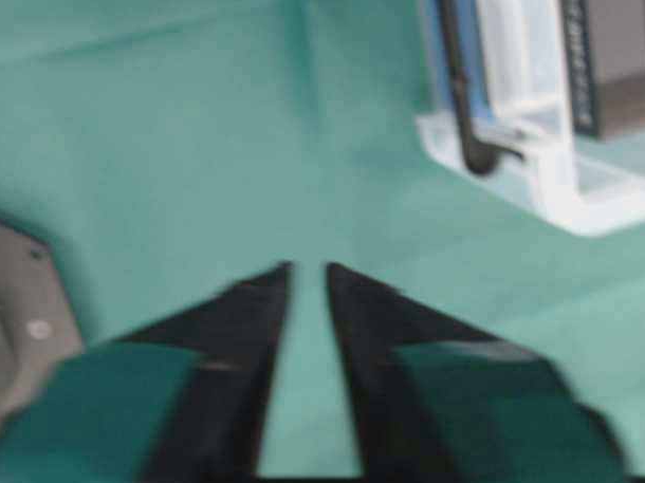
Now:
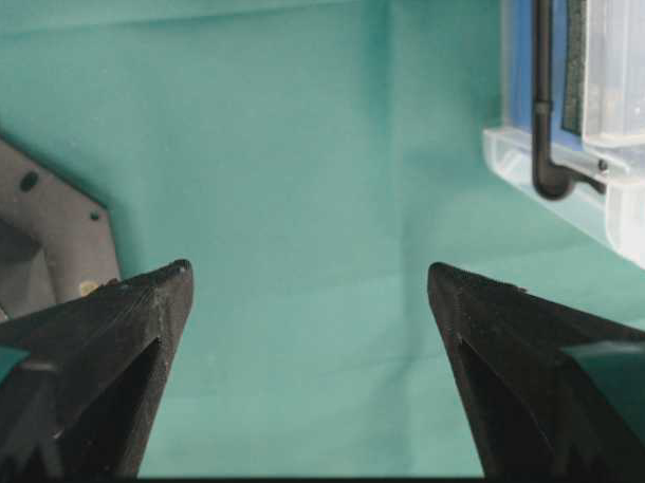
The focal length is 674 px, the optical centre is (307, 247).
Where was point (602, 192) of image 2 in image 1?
[524, 162]
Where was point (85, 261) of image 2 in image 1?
[30, 299]
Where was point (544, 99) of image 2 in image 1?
[458, 77]
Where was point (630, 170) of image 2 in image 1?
[544, 135]
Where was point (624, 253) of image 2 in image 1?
[553, 219]
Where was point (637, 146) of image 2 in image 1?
[545, 109]
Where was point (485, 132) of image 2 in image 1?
[419, 120]
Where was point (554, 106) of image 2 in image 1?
[472, 82]
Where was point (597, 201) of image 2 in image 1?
[522, 171]
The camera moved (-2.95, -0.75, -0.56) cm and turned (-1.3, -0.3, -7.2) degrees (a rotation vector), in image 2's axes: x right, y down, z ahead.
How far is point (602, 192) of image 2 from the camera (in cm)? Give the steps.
In image 1: (524, 162)
Lens distortion: small
With the camera's turn undone = (524, 162) rotated by (1.3, 0.3, 7.2) degrees = (538, 175)
Parallax in x = 538 - 602 = -64 px
Pixels from centre = 538 - 307 = 231 px
Depth = (focal length * move right - pixels from centre * move ahead) / parallax = (674 * (-2.95) - 231 * (-0.56)) / (-64) = (-1988.3 - (-129.36)) / (-64) = -1858.94 / (-64) = 29.0 cm
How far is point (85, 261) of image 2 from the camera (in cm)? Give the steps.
In image 1: (30, 299)
Lens distortion: small
With the camera's turn undone = (30, 299) rotated by (1.3, 0.3, 7.2) degrees = (31, 249)
Parallax in x = 31 - 85 = -54 px
Pixels from centre = 31 - 307 = -276 px
Depth = (focal length * move right - pixels from centre * move ahead) / parallax = (674 * (-2.95) - (-276) * (-0.56)) / (-54) = (-1988.3 - 154.56) / (-54) = -2142.86 / (-54) = 39.7 cm
